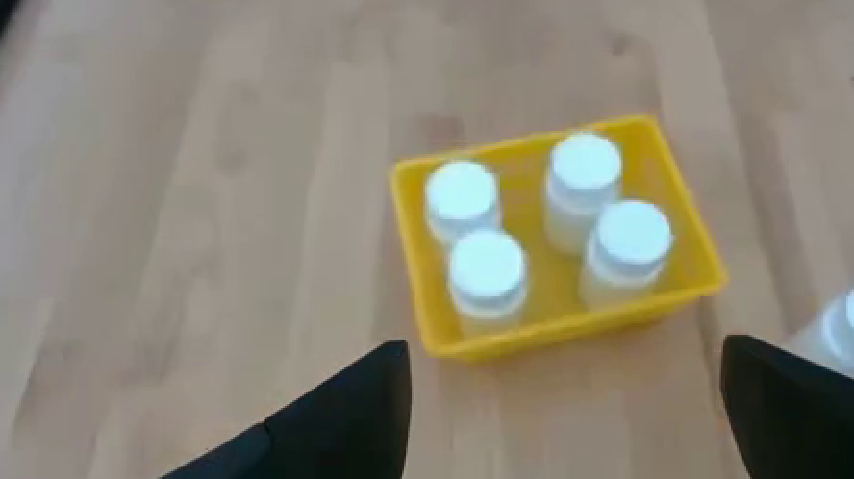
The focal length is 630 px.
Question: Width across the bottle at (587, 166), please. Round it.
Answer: roughly 4 cm

